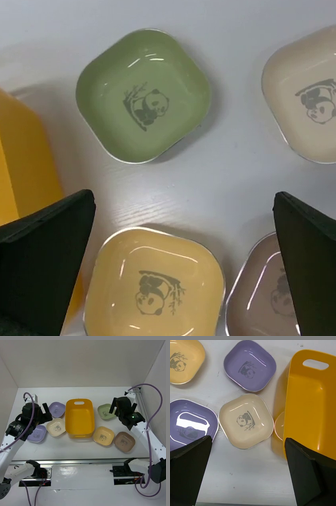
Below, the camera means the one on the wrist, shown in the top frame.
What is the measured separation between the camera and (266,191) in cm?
36.0

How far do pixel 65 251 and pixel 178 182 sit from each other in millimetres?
262

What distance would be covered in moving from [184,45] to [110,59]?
0.094 m

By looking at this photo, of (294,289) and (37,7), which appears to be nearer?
(294,289)

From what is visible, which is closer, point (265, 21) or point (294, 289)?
point (294, 289)

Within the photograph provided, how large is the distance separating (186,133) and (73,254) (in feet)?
0.855

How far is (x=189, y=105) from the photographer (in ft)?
1.267

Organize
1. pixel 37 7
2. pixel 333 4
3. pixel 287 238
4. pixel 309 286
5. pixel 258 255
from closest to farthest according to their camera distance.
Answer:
pixel 309 286 < pixel 287 238 < pixel 258 255 < pixel 333 4 < pixel 37 7

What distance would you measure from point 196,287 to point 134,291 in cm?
7.2

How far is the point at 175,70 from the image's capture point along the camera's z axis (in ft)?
1.288

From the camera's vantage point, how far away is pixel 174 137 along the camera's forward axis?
383mm

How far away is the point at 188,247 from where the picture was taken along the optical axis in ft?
1.141

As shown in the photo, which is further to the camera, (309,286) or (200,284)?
(200,284)

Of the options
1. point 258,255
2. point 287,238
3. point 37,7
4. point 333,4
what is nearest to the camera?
point 287,238

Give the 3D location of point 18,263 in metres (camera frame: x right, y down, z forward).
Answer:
(-0.042, 0.026, 0.091)

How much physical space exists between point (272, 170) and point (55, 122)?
27.9cm

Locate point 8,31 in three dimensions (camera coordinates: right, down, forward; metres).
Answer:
(-0.218, -0.188, 0.440)

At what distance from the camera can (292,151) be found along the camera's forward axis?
35.9 cm

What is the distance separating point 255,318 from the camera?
34.2cm

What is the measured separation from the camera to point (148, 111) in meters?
0.394

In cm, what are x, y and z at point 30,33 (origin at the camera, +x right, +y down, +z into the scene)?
(-18.6, -18.3, 43.4)

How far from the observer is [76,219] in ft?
0.437

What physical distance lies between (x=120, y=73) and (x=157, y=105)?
0.065 m
